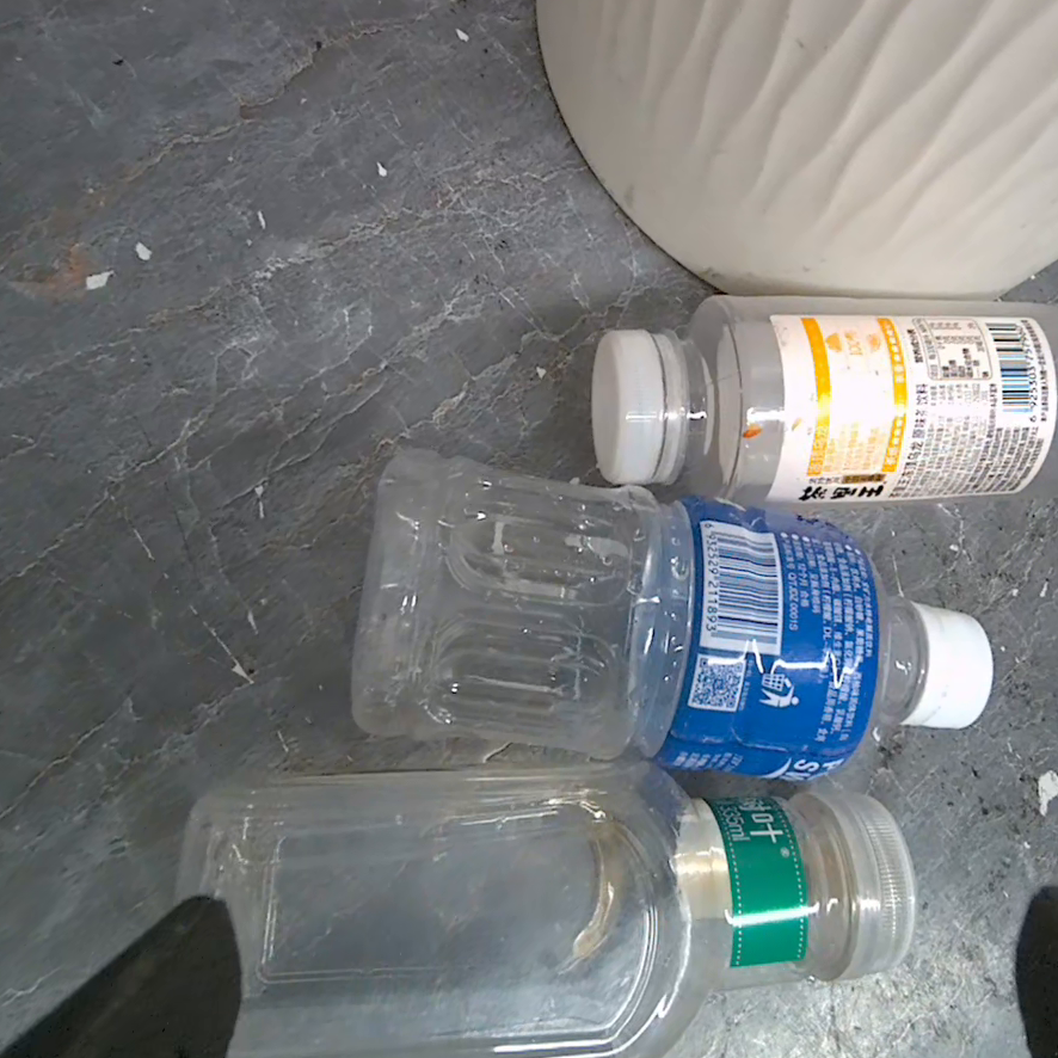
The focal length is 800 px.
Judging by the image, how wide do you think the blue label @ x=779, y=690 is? 4.4 centimeters
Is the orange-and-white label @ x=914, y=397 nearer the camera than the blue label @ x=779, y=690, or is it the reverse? the blue label
